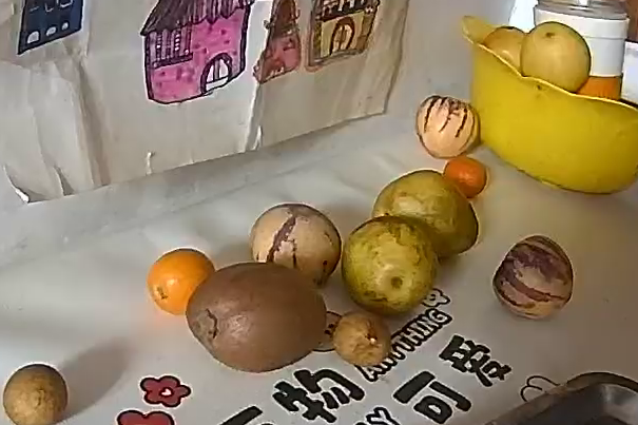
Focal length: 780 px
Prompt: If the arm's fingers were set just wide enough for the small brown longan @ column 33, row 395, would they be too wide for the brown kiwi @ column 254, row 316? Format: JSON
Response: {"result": "no"}

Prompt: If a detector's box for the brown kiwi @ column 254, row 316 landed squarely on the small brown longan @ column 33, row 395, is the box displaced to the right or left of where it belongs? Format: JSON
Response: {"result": "left"}

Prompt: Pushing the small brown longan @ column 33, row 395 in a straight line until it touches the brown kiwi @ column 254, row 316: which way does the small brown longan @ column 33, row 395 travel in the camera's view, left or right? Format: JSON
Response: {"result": "right"}

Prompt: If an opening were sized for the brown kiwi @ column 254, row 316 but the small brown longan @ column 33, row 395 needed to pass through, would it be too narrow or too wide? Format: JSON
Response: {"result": "too wide"}

